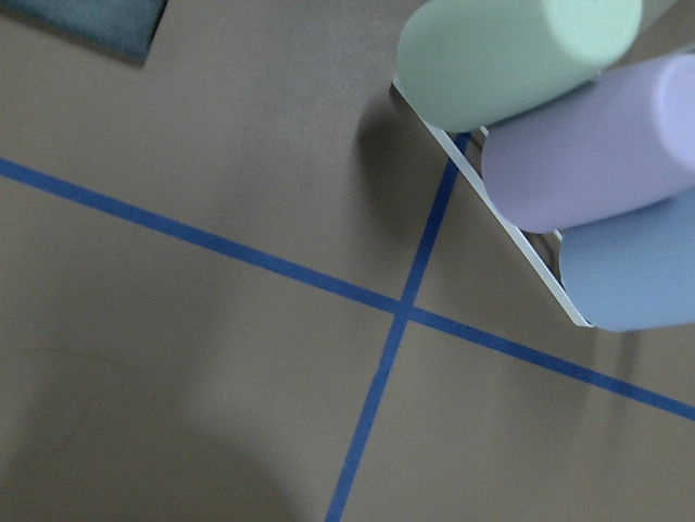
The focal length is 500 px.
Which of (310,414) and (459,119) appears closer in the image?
(459,119)

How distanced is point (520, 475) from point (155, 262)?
0.936 feet

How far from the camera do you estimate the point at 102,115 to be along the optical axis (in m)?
0.312

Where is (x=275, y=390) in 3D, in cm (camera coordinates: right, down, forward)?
(-4.7, 8.4, 32.3)

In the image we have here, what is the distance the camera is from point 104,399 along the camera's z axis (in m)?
0.303

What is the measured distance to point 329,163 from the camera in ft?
1.106

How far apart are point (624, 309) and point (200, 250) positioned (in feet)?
0.824

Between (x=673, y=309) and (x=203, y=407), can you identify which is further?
(x=203, y=407)

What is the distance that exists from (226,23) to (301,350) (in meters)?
0.220

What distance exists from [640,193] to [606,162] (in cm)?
2.3

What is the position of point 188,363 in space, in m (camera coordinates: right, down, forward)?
(-0.100, 0.065, 0.313)

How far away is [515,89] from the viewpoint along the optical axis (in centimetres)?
23.6

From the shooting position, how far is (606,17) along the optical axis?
0.668ft

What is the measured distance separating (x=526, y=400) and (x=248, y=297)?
0.207 metres

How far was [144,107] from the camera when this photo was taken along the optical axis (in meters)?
0.317

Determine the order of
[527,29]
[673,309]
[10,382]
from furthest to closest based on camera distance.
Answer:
[10,382] > [673,309] > [527,29]

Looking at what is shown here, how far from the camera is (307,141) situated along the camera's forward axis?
13.20 inches

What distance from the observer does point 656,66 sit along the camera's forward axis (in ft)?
0.681

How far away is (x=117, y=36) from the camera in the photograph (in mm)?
307

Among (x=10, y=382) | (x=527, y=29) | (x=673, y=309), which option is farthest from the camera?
(x=10, y=382)

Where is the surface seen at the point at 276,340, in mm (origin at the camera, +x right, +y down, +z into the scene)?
(-47, 53, 324)

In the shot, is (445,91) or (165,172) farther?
(165,172)

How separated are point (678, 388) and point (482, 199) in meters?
0.209
